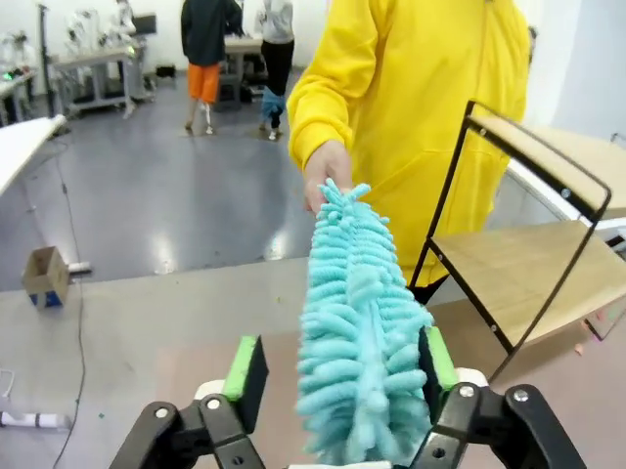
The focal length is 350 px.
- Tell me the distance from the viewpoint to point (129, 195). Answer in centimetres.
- 241.1 centimetres.
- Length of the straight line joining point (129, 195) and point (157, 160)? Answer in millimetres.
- 603 millimetres.
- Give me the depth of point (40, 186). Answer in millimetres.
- 2462 millimetres.
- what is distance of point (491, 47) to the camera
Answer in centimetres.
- 49.4 centimetres.
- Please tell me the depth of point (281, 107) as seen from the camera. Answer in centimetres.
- 322.0 centimetres.
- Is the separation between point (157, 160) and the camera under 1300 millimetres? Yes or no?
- No.
